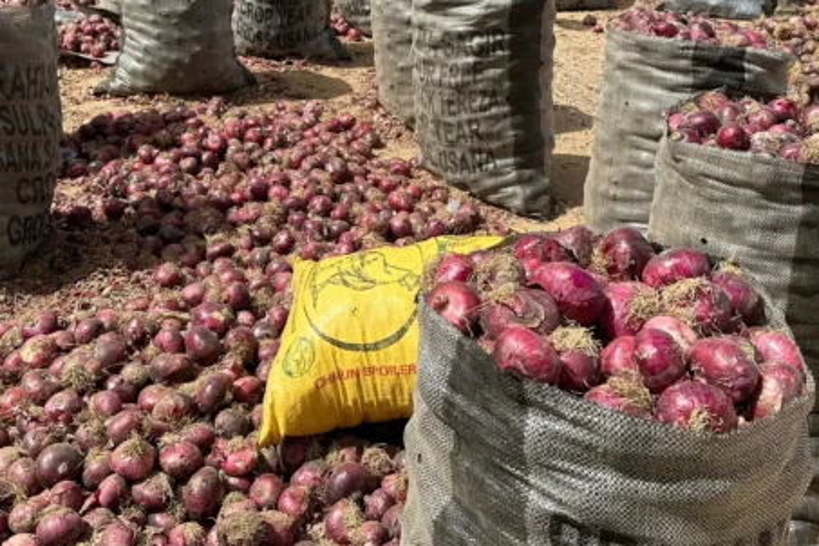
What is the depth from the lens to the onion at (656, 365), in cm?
164.3
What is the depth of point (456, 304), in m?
1.756
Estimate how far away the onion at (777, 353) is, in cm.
175.6
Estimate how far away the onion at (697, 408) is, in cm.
153.6
